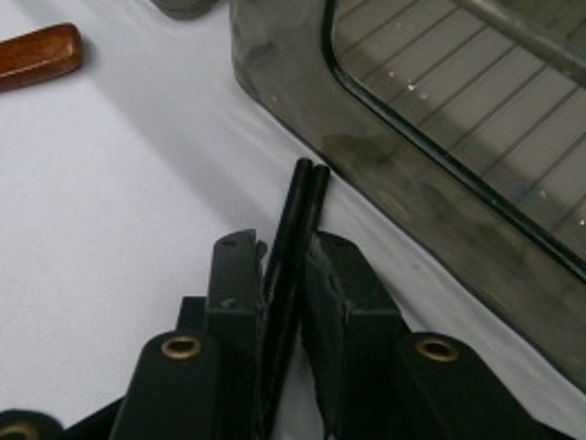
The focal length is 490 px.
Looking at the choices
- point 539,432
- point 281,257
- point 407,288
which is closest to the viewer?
point 539,432

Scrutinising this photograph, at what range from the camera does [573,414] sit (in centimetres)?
10.8

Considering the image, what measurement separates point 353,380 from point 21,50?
5.01 inches

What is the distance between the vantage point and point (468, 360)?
2.57 inches

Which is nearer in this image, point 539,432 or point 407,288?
point 539,432

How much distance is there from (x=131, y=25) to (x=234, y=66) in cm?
4.0

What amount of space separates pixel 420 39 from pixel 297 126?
0.052m

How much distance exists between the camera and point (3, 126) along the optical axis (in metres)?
0.128

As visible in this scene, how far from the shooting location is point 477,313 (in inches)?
4.55

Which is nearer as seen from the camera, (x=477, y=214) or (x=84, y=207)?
(x=477, y=214)

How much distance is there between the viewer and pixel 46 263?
0.112 metres

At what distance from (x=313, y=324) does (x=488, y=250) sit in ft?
0.133

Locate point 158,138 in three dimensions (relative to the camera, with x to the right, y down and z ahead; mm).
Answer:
(-37, -22, 130)

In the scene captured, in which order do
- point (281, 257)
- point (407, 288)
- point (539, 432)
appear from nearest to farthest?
point (539, 432) → point (281, 257) → point (407, 288)

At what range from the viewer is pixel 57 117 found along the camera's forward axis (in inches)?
5.14

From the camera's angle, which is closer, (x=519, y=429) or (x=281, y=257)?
(x=519, y=429)

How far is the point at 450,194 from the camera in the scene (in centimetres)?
10.0

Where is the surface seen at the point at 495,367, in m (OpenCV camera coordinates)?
(0.043, 0.032, 0.111)

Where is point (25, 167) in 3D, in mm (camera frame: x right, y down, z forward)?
(-71, -14, 123)

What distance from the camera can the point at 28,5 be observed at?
0.148 meters

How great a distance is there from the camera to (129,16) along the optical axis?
0.149 meters

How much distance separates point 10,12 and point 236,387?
145mm
